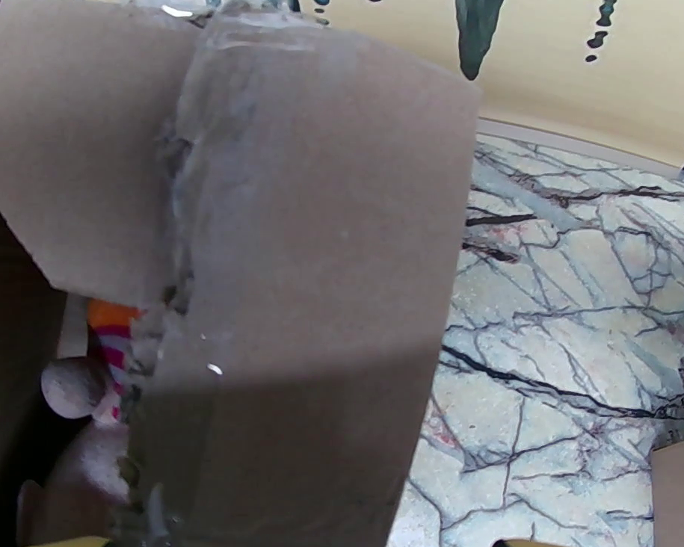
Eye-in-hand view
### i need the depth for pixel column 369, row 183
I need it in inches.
4.0

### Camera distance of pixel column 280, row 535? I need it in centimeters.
10.0

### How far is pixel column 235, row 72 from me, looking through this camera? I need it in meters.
0.088

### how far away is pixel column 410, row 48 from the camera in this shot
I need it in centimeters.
40.5

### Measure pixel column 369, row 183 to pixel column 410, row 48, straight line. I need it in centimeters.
35.8

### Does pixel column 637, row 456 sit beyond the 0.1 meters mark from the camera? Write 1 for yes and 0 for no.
1

